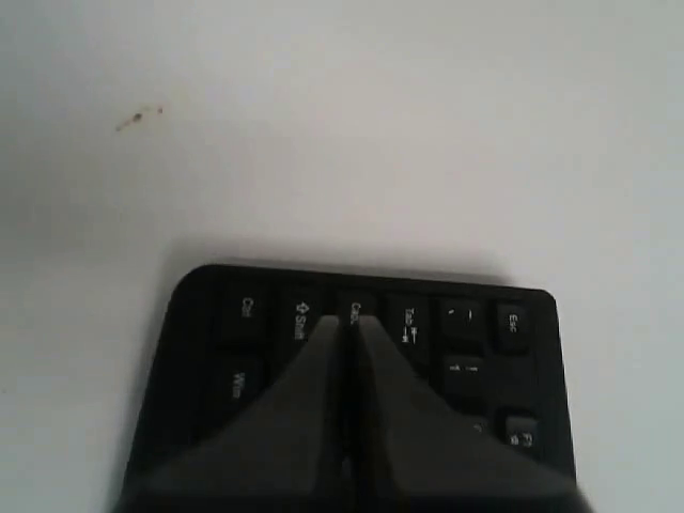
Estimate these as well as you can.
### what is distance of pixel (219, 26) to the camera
About 0.241 m.

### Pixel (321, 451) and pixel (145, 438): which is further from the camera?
The farther one is pixel (145, 438).

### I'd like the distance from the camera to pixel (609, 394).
Maybe 0.204 m.

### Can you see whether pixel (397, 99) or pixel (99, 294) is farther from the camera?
Pixel (397, 99) is further.

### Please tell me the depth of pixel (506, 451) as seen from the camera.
Maybe 0.065 m.

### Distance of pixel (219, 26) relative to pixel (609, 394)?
Approximately 0.225 m.

